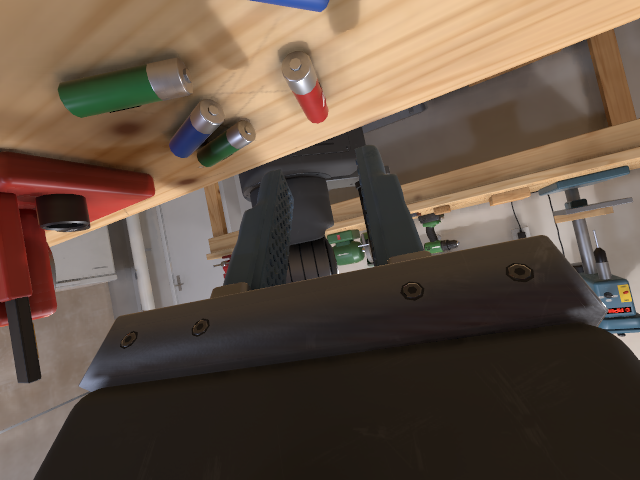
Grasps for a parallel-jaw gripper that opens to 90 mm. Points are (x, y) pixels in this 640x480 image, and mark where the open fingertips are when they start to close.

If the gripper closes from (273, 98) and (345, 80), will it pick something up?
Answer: Yes

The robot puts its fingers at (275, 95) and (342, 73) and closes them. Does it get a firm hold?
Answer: Yes

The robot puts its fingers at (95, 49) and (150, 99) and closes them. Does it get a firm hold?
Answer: Yes

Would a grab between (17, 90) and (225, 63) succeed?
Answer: Yes

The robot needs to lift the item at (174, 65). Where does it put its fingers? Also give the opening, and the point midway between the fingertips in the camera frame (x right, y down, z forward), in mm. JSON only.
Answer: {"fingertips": [[35, 90], [212, 66]], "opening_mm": 70, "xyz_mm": [-80, -67, 122]}

